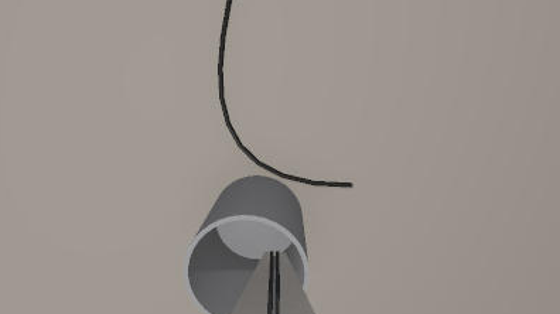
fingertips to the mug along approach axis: 6.2 inches
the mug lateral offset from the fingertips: 1.1 inches left
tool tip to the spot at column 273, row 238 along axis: 6.2 inches
